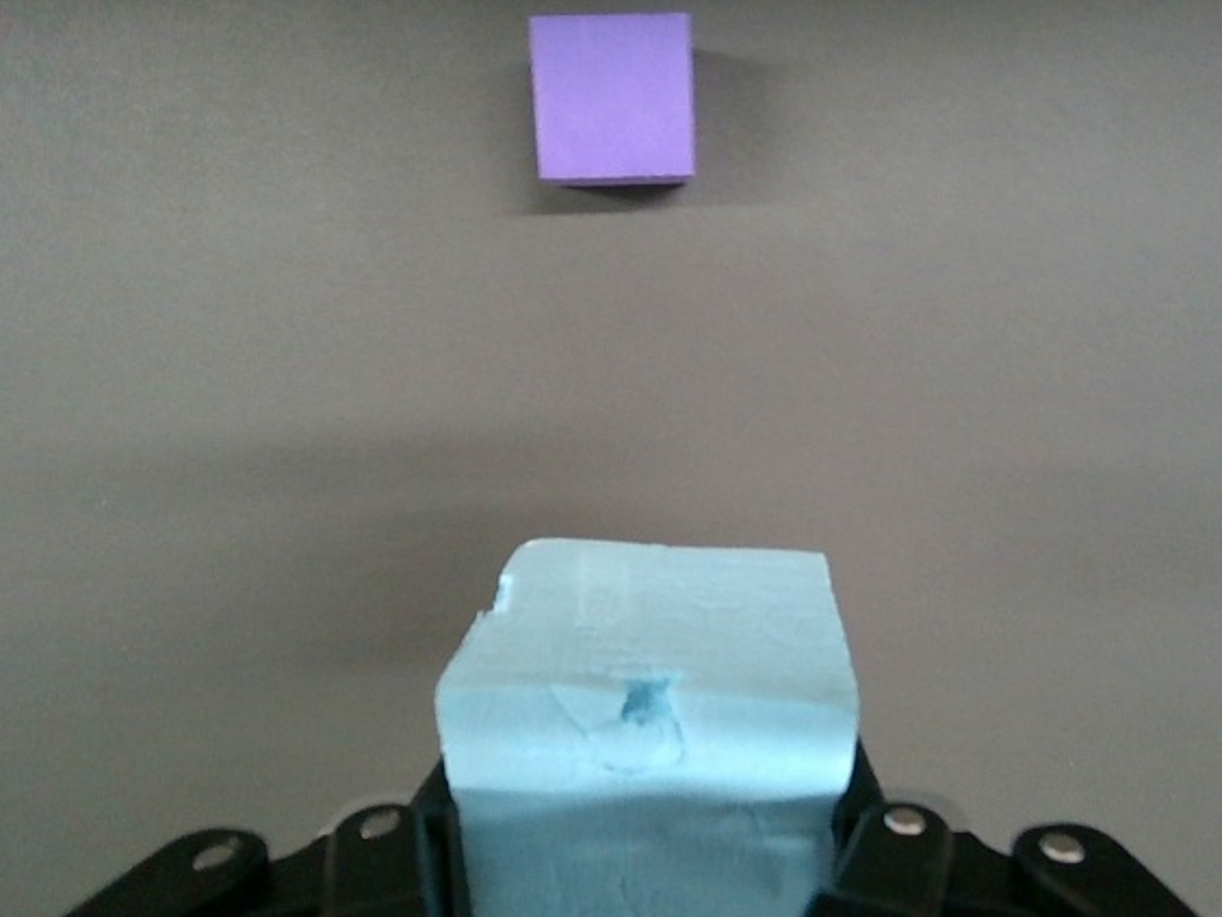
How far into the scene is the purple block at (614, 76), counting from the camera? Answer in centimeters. approximately 32.5 centimeters
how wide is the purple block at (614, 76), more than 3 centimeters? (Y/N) Y
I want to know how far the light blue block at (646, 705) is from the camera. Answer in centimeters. approximately 12.7 centimeters
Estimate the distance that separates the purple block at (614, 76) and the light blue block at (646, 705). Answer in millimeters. approximately 273 millimeters
